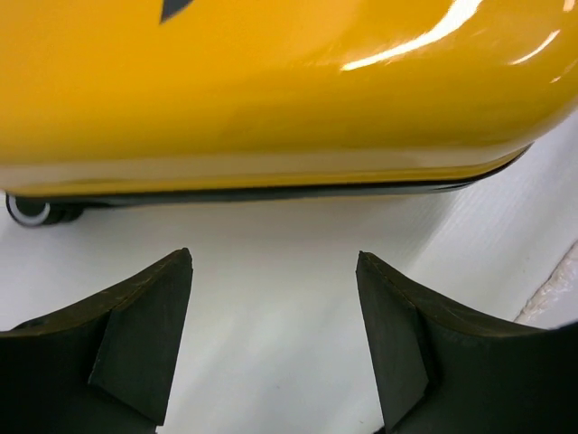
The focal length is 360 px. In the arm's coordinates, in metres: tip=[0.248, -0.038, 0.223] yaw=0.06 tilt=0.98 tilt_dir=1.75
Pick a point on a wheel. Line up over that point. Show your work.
Wheel: pixel (29, 212)
Going straight down, the gripper lands at: (321, 256)
Gap right in the image ≈ -0.295 m
Gap up in the image ≈ 0.047 m
Image right, in the arm's axes = (cos(yaw), sin(yaw)) = (cos(0.06), sin(0.06)) = (0.998, 0.060)
Image up, in the arm's axes = (-sin(yaw), cos(yaw)) = (-0.060, 0.998)
Move = gap right × image right + gap up × image up = -0.295 × (0.998, 0.060) + 0.047 × (-0.060, 0.998) = (-0.297, 0.029) m
New position = tip + move = (0.248, -0.038) + (-0.297, 0.029) = (-0.049, -0.009) m
Length of the move = √((-0.297)² + 0.029²) = 0.298 m
Already lined up (within 0.02 m)? 0.298 ≥ 0.02, so no
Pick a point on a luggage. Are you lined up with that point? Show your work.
Luggage: pixel (139, 101)
Going straight down, the gripper lands at: (321, 256)
Gap right in the image ≈ -0.061 m
Gap up in the image ≈ 0.072 m
Image right, in the arm's axes = (cos(yaw), sin(yaw)) = (cos(0.06), sin(0.06)) = (0.998, 0.060)
Image up, in the arm's axes = (-sin(yaw), cos(yaw)) = (-0.060, 0.998)
Move = gap right × image right + gap up × image up = -0.061 × (0.998, 0.060) + 0.072 × (-0.060, 0.998) = (-0.065, 0.068) m
New position = tip + move = (0.248, -0.038) + (-0.065, 0.068) = (0.183, 0.030) m
Length of the move = √((-0.065)² + 0.068²) = 0.094 m
Lined up (within 0.02 m)? 0.094 ≥ 0.02, so no
